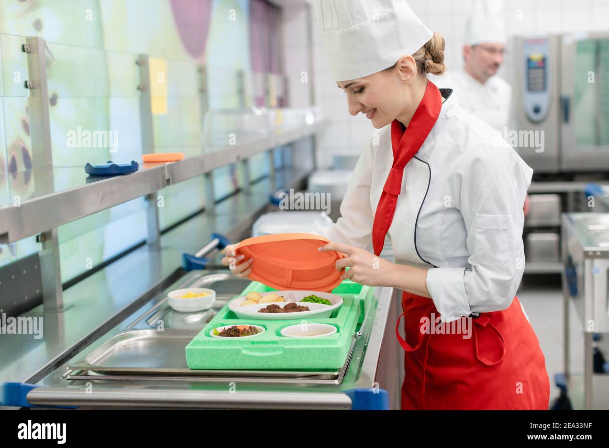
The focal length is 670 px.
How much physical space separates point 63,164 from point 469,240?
120cm

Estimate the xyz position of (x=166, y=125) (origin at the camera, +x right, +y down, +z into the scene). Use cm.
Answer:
(-57, -40, 275)

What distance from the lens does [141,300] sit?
6.80 ft

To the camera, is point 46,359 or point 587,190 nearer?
point 46,359

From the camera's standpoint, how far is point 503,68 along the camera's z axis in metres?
5.31

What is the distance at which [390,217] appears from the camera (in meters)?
1.61

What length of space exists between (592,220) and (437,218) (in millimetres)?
1882

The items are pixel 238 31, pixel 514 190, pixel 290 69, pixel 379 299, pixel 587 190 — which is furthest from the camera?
pixel 290 69

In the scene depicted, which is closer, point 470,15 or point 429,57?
point 429,57

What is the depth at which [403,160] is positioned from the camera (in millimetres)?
1576

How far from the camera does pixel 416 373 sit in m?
1.74

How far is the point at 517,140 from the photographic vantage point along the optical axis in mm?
5262

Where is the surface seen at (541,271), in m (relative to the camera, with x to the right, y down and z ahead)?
(1.79, 0.36, 5.05)

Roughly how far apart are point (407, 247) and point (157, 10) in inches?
75.2

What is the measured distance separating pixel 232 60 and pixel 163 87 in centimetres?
166

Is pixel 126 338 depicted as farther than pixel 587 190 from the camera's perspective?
No

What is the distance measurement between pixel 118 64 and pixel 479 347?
1446 millimetres

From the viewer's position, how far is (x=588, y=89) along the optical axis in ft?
16.5

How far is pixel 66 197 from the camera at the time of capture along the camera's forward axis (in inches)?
48.2

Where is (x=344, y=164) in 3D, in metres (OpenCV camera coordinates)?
(0.32, -0.47, 5.27)

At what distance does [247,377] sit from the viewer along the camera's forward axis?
4.65 feet

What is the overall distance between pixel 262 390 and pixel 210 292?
684 millimetres

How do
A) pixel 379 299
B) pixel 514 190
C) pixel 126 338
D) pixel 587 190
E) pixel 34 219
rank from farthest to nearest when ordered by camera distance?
1. pixel 587 190
2. pixel 379 299
3. pixel 126 338
4. pixel 514 190
5. pixel 34 219
